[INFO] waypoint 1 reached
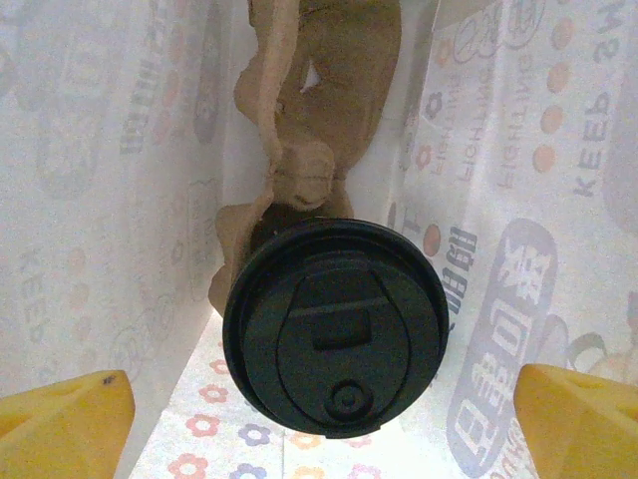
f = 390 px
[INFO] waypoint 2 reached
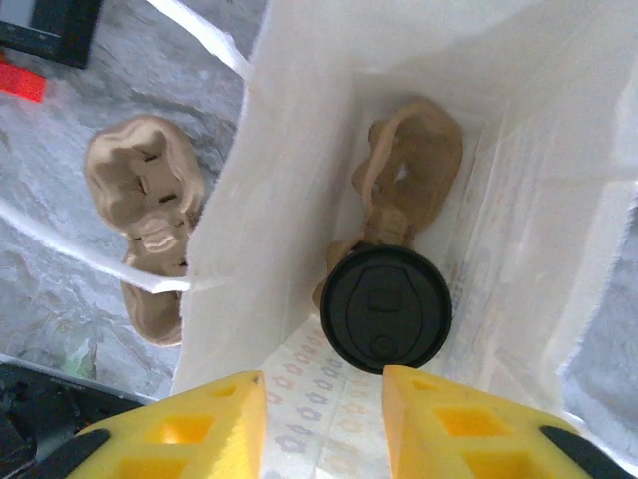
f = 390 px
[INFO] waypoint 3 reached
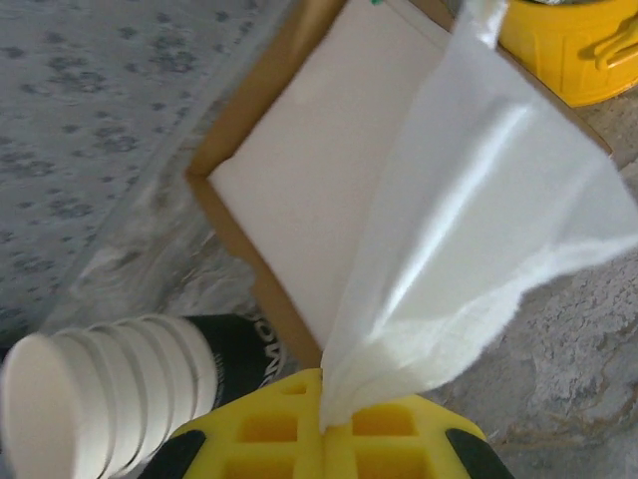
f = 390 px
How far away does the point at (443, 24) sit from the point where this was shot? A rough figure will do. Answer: 245 millimetres from the camera.
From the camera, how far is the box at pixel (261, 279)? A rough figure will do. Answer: It's about 300 millimetres away.
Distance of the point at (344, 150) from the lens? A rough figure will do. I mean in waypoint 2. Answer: 331 millimetres or so.
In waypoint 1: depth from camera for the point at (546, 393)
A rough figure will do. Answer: About 82 millimetres.
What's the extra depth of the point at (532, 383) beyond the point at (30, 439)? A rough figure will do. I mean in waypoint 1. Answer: Close to 24 millimetres.
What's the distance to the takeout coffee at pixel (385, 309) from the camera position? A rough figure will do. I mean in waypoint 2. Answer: About 255 millimetres.
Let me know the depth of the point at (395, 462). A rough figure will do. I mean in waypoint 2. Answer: Around 82 millimetres.
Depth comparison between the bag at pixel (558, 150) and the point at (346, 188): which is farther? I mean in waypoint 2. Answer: I think the point at (346, 188).
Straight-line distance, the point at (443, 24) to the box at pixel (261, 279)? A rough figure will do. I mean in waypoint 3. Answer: I get 215 millimetres.
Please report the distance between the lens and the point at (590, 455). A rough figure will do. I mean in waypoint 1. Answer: Somewhere near 70 millimetres.
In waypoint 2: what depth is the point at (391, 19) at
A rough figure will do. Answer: About 187 millimetres from the camera.
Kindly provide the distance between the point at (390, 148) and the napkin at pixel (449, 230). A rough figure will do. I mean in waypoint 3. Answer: approx 211 millimetres
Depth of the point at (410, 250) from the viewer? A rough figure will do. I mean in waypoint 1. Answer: It's 141 millimetres away.
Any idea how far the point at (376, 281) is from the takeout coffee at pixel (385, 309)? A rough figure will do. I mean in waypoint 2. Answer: Approximately 19 millimetres.
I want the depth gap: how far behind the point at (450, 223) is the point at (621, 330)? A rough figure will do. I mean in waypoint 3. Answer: The point at (621, 330) is 155 millimetres farther back.
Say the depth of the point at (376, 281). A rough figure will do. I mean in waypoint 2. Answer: Depth: 255 millimetres.
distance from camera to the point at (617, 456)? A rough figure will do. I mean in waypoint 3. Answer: Roughly 219 millimetres from the viewpoint.
